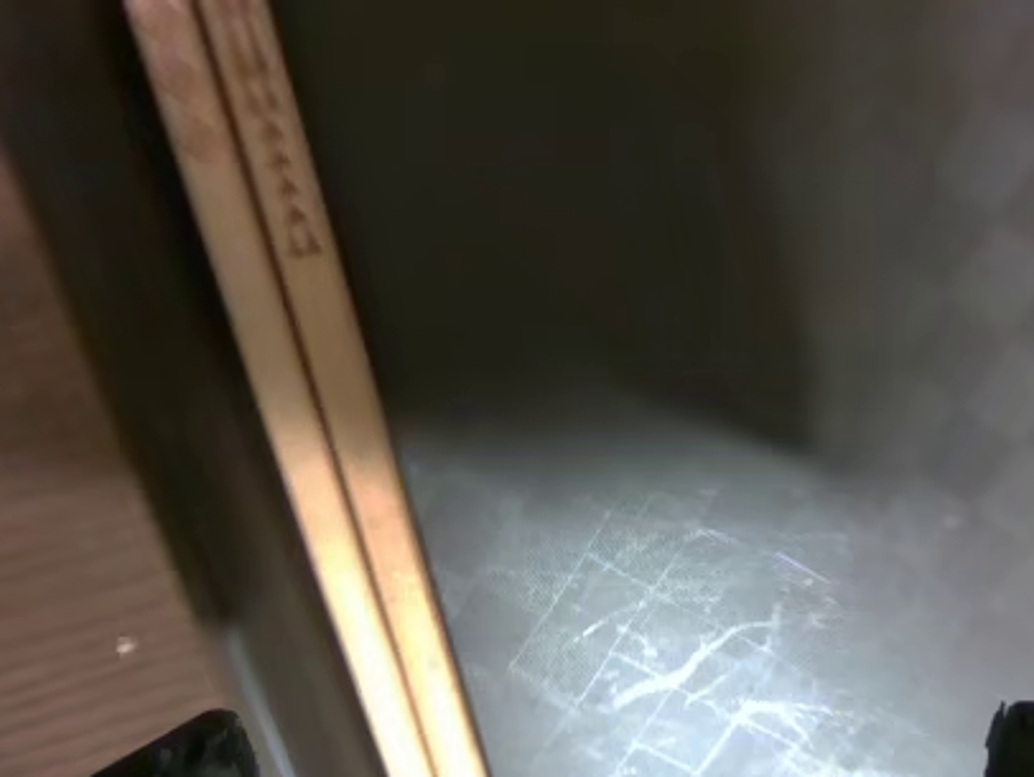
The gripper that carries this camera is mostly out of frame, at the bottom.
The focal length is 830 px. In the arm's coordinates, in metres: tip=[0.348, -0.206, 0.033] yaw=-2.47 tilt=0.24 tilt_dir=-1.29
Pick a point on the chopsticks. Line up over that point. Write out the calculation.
Chopsticks: at (314, 406)
Going straight down, the gripper lands at: (586, 612)
Offset right in the image ≈ -0.039 m
Offset up in the image ≈ 0.034 m
Image right, in the arm's axes = (cos(yaw), sin(yaw)) = (cos(-2.47), sin(-2.47)) = (-0.783, -0.622)
Image up, in the arm's axes = (-sin(yaw), cos(yaw)) = (0.622, -0.783)
Move = offset right * image right + offset up * image up = -0.039 * (-0.783, -0.622) + 0.034 * (0.622, -0.783) = (0.052, -0.002) m
New position = tip + move = (0.348, -0.206) + (0.052, -0.002) = (0.400, -0.208) m
Distance to move = sqrt(0.052^2 + (-0.002)^2) = 0.052 m
Already lined up (within 0.02 m)? 0.052 >= 0.02, so no
